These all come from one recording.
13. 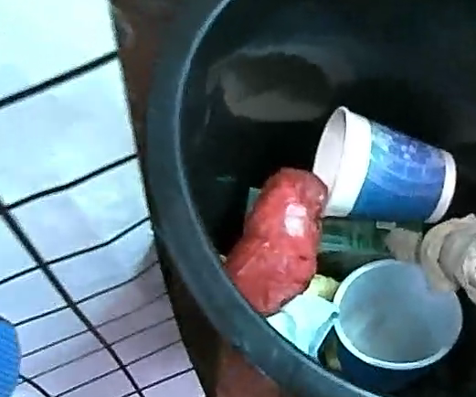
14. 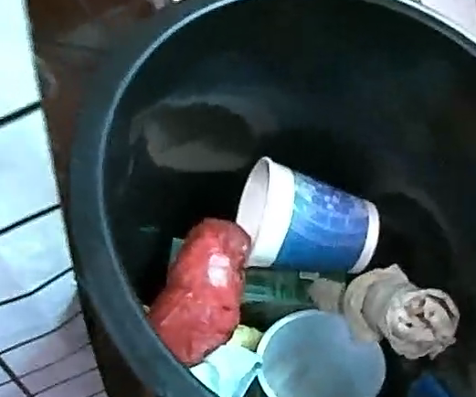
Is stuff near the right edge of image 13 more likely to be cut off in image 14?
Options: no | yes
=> no
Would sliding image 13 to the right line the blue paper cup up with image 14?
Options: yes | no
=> no
